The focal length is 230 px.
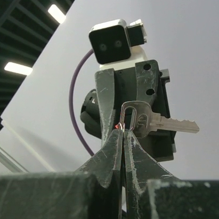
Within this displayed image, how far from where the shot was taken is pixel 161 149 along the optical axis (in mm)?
215

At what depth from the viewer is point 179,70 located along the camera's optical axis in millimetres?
746

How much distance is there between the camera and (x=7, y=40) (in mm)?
2975

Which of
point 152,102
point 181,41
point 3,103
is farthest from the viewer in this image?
point 3,103

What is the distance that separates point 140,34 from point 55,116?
683 millimetres

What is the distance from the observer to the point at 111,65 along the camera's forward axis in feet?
0.906

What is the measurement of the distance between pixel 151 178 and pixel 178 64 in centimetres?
71.5

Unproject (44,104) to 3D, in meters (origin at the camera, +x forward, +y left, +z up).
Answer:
(0.901, 0.246, 0.018)

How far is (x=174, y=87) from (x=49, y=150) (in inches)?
20.75

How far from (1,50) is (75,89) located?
2.561 m

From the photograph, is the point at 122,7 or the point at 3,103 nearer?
the point at 122,7

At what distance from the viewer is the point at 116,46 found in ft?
0.867

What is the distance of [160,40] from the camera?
29.36 inches

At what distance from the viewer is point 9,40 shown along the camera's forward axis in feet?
9.886

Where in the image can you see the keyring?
[122,115]

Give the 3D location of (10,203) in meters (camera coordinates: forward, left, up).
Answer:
(0.033, 0.014, -0.013)

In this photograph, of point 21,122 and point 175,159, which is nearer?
point 175,159

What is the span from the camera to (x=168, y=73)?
0.252 metres
